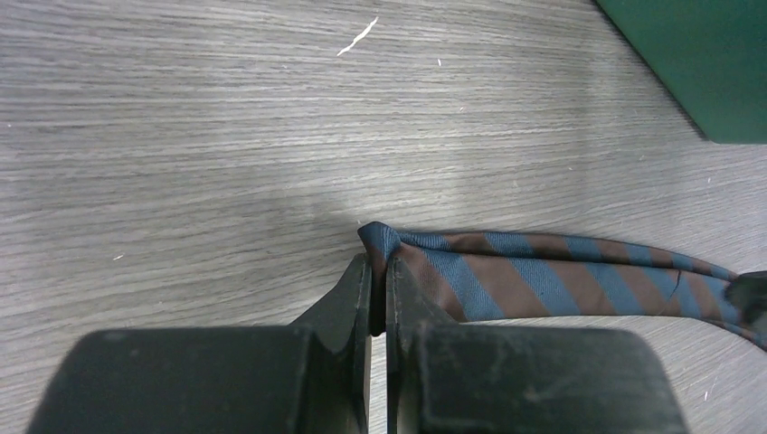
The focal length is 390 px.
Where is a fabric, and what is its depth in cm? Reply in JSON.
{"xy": [491, 275], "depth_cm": 20.6}
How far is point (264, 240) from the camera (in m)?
0.159
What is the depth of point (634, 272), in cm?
26.1
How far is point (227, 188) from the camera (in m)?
0.150
